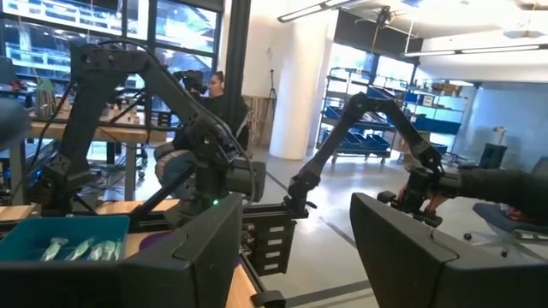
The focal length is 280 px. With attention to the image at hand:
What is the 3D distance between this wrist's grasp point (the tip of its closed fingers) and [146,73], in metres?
0.477

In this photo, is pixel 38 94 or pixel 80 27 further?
pixel 80 27

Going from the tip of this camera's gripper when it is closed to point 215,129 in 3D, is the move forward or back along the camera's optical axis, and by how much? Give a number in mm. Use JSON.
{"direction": "forward", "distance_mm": 380}

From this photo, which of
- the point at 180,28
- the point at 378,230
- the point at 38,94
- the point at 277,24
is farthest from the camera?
the point at 277,24

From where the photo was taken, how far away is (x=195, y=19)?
4396 mm

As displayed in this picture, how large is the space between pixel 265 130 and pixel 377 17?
9.874 feet

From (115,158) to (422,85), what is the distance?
5.499 metres

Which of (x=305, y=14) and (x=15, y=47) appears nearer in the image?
(x=15, y=47)

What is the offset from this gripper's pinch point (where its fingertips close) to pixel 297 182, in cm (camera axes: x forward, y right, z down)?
(73.9, 5.6, 6.0)

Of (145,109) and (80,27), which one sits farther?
(80,27)

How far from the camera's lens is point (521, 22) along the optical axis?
4.003 meters

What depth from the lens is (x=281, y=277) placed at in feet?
6.335

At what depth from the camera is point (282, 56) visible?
4949 millimetres

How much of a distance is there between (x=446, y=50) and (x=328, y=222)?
429.2 centimetres

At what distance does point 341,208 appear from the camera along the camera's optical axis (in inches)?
132.76

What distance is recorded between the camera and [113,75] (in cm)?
50.5

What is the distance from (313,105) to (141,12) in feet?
10.391

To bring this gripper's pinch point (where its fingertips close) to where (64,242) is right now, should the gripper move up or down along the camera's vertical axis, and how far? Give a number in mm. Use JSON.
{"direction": "down", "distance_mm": 153}

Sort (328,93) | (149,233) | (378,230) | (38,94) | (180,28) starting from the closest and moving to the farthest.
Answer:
1. (378,230)
2. (149,233)
3. (38,94)
4. (180,28)
5. (328,93)

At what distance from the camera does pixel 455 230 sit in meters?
3.139

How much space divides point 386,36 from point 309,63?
6.159ft

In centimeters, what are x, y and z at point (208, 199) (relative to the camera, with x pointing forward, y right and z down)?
(51.6, -12.5, 8.0)

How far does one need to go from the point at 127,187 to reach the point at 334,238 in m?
1.802

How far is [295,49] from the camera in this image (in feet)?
15.449

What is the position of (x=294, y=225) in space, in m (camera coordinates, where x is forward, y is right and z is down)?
(0.849, 0.056, 0.210)

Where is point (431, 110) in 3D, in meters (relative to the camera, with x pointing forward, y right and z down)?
(5.531, 3.135, -0.924)

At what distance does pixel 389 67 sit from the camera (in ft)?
18.140
